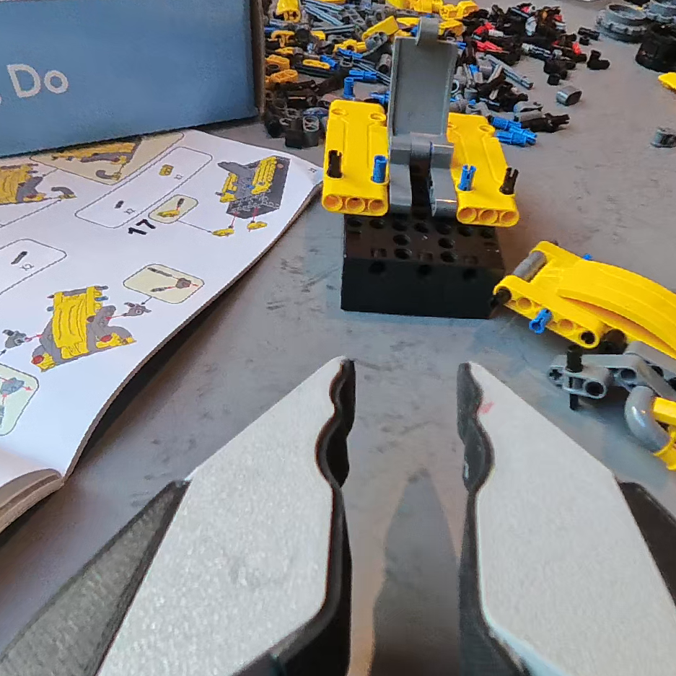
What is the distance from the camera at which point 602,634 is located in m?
0.06

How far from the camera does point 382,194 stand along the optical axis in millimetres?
217

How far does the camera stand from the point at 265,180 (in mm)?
275

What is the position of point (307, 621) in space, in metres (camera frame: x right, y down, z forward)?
(-0.004, 0.035, 0.068)

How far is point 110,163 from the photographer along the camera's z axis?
277mm

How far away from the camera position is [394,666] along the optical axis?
0.13 metres

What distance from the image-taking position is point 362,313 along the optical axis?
0.717ft

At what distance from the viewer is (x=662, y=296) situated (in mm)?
191

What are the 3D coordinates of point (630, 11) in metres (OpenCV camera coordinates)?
(0.228, -0.246, 0.463)

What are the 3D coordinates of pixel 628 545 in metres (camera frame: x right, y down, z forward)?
(0.041, 0.029, 0.074)

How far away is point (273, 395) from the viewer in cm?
18.9

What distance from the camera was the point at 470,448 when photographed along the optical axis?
105mm
